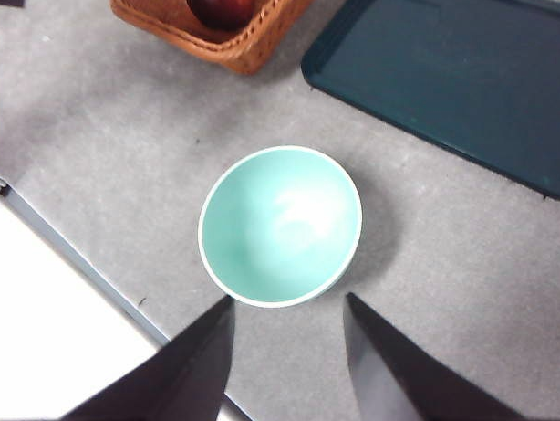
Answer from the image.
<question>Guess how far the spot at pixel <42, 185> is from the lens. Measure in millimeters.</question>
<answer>442 mm.</answer>
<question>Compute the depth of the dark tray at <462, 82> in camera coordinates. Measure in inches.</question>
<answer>13.6 in.</answer>
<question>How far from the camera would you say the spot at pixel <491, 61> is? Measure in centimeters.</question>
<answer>34.6 cm.</answer>
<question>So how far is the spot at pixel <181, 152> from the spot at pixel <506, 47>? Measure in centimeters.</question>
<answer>30.7 cm.</answer>
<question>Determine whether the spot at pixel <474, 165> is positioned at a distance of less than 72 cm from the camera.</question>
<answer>Yep.</answer>
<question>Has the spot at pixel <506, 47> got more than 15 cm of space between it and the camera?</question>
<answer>Yep.</answer>
